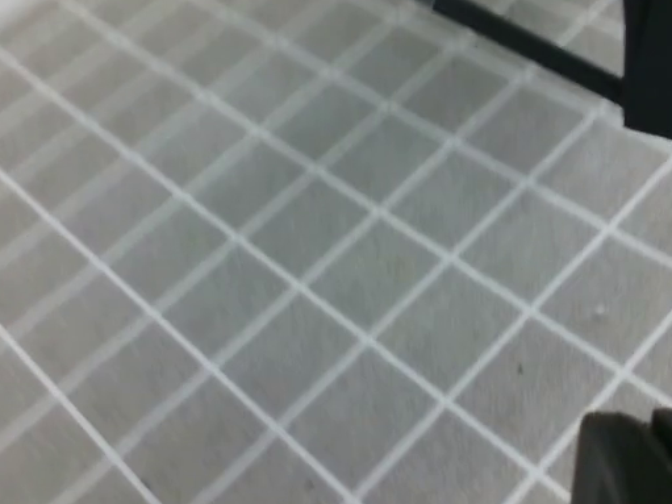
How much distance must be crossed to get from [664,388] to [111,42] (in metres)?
0.282

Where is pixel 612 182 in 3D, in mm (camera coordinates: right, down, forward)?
(99, -25, 289)

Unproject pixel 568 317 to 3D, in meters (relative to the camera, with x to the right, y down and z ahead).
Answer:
(0.076, 0.021, 0.260)

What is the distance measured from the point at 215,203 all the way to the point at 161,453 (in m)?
0.102

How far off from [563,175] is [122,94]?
0.192 metres

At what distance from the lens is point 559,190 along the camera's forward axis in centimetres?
29.0

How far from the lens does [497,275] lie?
0.894ft

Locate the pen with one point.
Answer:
(488,23)

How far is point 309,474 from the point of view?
240 mm

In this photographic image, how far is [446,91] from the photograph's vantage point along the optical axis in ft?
1.069

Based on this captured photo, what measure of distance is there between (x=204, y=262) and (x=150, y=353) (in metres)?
0.040

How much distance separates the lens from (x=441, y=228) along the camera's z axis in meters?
0.287

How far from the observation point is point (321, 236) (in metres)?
0.292

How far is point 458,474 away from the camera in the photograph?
0.233 m

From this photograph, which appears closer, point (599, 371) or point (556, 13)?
point (599, 371)

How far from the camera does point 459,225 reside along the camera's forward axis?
28.7 cm

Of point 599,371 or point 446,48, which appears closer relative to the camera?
point 599,371
